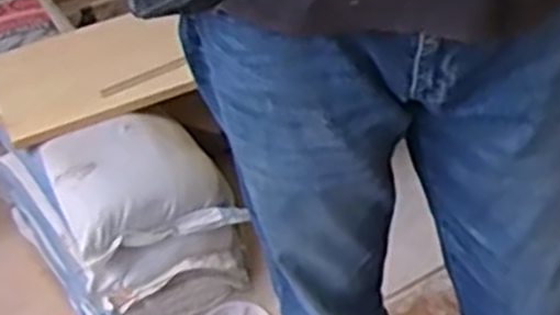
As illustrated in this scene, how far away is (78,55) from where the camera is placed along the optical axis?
1695mm

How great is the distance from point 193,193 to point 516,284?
0.70 m

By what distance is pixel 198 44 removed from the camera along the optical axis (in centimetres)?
76.8

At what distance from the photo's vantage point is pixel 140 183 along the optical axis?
1.41 meters

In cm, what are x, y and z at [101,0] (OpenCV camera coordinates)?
(-48.8, -42.9, 236.6)

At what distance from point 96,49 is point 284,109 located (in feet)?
3.42

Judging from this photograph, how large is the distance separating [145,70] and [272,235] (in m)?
0.80

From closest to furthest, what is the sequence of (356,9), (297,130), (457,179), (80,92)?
(356,9)
(297,130)
(457,179)
(80,92)

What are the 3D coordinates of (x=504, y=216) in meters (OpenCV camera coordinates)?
(0.206, 0.054, 0.793)

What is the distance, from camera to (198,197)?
142.2 cm

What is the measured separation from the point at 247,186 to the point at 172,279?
26.66 inches

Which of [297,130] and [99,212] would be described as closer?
[297,130]

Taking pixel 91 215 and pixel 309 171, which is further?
pixel 91 215

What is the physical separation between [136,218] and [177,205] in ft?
0.23

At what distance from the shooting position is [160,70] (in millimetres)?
1550

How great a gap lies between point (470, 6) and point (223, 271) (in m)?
0.95

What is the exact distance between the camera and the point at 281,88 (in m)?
0.70

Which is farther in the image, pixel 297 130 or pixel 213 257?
pixel 213 257

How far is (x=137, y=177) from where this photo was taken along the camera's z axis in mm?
1413

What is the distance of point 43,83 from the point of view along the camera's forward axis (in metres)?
1.68

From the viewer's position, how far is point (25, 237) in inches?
66.14

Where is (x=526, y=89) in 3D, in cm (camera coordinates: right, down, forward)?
(20.4, -5.6, 71.5)

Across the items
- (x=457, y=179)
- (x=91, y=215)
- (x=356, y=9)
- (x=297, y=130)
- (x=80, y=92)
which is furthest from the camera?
(x=80, y=92)
